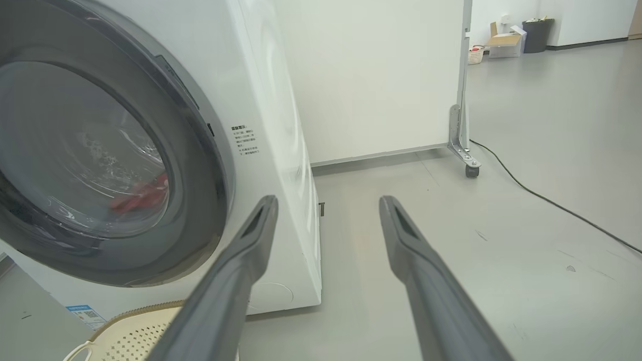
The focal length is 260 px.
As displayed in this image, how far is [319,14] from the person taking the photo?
797 millimetres

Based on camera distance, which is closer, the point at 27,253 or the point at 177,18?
the point at 177,18

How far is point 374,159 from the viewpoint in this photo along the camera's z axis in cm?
115.1

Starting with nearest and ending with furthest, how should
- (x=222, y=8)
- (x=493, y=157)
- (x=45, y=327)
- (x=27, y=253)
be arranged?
(x=222, y=8) < (x=27, y=253) < (x=45, y=327) < (x=493, y=157)

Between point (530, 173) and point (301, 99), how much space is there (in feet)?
2.64

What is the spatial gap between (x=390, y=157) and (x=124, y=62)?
3.315 feet

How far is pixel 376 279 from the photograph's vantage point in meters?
0.60

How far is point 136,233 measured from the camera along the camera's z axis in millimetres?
411

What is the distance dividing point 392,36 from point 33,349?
1311 millimetres

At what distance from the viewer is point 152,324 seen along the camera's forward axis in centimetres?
47.7

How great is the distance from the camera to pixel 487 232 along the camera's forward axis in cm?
66.4

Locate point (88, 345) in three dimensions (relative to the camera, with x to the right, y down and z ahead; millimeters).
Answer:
(-416, 293, 414)

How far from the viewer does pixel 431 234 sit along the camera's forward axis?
0.70 meters

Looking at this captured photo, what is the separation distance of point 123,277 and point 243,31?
0.43 meters

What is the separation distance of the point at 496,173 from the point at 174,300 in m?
1.02

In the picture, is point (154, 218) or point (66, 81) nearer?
point (66, 81)

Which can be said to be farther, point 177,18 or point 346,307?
point 346,307

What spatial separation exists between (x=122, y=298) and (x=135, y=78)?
459mm

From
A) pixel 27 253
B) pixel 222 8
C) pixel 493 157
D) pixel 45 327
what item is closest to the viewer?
pixel 222 8

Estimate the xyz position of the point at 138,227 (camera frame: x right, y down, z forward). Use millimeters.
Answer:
(-307, 78, 417)

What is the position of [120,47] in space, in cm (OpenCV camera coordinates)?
(-20.3, -13.4, 26.0)

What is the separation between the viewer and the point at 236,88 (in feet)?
1.06

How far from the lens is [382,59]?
0.86 meters
